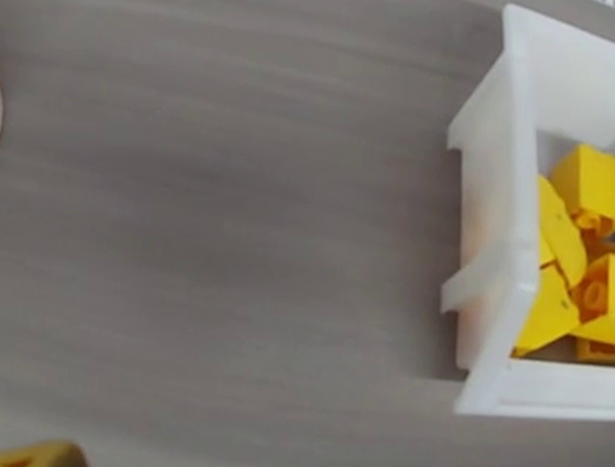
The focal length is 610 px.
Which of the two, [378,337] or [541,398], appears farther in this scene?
[378,337]

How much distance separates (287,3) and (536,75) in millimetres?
148

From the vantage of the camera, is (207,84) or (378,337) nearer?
(378,337)

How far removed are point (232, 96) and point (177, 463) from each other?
0.592 ft

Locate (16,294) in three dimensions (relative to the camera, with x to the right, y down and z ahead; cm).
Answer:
(-12.9, 2.8, 24.2)

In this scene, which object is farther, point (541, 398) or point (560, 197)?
point (560, 197)

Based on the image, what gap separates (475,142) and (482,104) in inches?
0.76

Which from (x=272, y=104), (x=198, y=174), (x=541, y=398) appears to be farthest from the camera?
(x=272, y=104)

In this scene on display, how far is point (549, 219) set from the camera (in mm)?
272

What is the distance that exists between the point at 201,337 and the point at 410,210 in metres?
0.120

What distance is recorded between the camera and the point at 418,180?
0.305m

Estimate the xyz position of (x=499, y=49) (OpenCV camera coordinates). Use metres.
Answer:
(0.121, -0.115, 0.355)

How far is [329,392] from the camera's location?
10.06 inches

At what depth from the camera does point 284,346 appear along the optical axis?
0.850ft

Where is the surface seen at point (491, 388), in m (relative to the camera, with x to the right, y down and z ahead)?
(0.073, 0.063, 0.228)

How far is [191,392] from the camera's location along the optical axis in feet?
0.800

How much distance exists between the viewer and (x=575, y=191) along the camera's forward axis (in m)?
0.289

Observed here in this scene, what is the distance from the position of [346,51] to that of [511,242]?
0.164 m

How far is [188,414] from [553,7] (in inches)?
14.12

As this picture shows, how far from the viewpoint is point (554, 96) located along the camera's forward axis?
0.996 feet

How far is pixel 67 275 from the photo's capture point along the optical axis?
0.250 metres

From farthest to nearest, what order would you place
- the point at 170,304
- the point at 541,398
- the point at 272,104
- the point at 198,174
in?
the point at 272,104
the point at 198,174
the point at 170,304
the point at 541,398

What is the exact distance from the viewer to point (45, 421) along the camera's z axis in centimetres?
22.5
